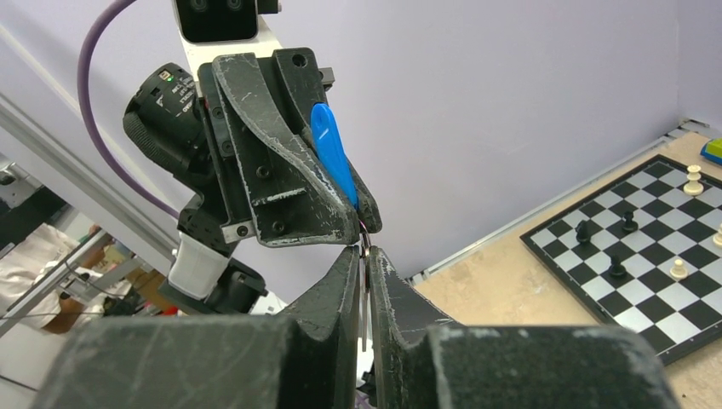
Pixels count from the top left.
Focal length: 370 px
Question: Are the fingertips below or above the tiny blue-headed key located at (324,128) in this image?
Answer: below

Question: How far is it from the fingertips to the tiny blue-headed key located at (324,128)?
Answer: 61 mm

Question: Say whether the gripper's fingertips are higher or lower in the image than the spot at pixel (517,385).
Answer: higher

